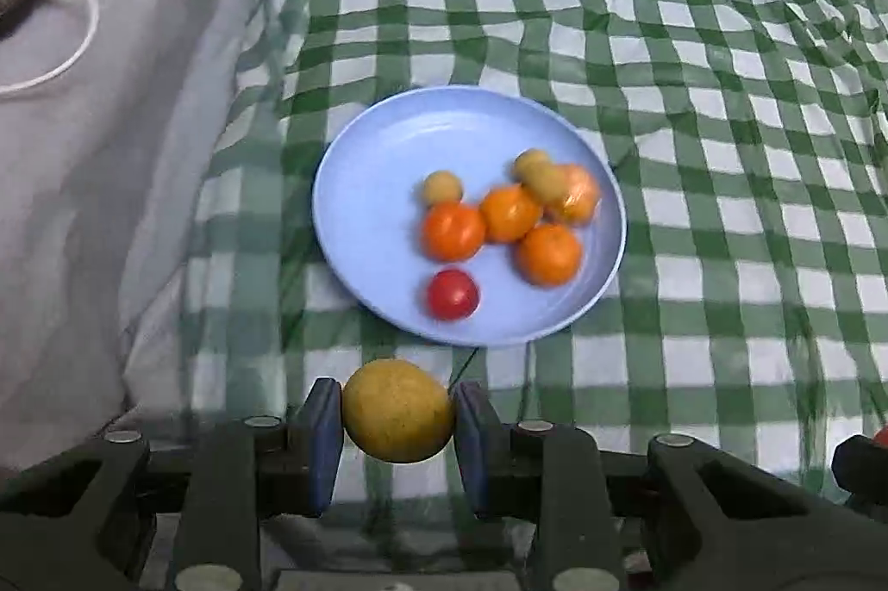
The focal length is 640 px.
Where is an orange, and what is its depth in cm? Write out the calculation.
Position in the image: (510, 213)
Opposite edges: (486, 234), (528, 192)
Size in pixels = √((528 - 486)² + (234 - 192)²) = 59 px
Physical size ≈ 3.7 cm
Depth = focal length · physical size / size in pixels = 640 · 3.7 / 59 = 40.1 cm
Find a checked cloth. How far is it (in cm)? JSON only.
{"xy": [765, 53], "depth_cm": 52.0}
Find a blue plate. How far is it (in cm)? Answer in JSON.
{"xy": [372, 157], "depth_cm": 42.9}
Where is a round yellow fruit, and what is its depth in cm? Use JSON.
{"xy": [398, 411], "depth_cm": 13.1}
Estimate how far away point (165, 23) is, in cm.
39.9
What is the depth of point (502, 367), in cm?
36.6
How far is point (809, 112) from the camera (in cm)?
48.8
